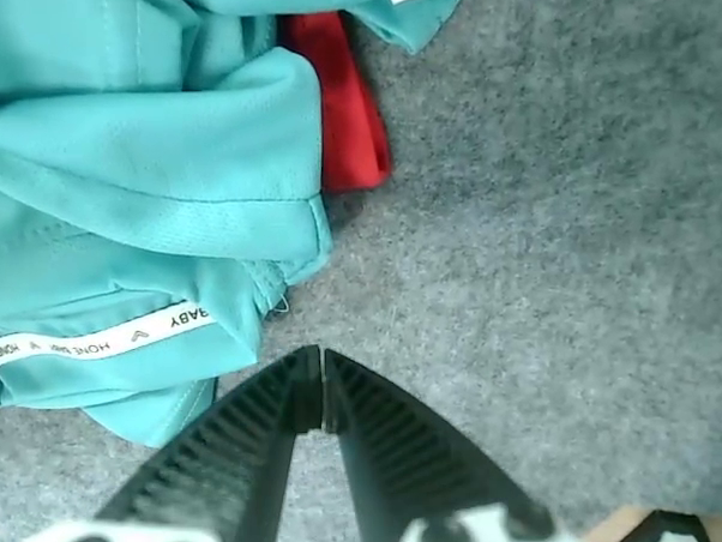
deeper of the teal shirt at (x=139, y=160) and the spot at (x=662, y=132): The spot at (x=662, y=132).
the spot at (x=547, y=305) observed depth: 17.7 cm.
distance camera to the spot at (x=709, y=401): 17.7 cm.
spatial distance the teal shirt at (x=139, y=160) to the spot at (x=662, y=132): 14.4 cm.
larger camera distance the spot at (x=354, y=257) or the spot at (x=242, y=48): The spot at (x=354, y=257).
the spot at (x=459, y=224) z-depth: 17.5 cm.
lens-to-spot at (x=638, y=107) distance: 15.9 cm.
